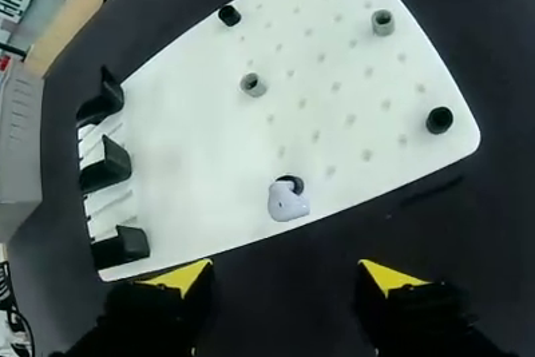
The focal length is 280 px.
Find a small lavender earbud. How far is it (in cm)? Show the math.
Pixel: (286, 201)
Opposite edges: (268, 198), (306, 198)
Apparent span = 306 - 268 = 38 px
Real span ≈ 1.7 cm
Distance from the camera = focal length · real span / apparent span = 280 · 1.7 / 38 = 12.5 cm
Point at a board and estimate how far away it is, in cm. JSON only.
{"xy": [310, 66], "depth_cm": 15.2}
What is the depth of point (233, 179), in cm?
15.9
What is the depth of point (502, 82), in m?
0.121
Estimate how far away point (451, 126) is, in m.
0.125
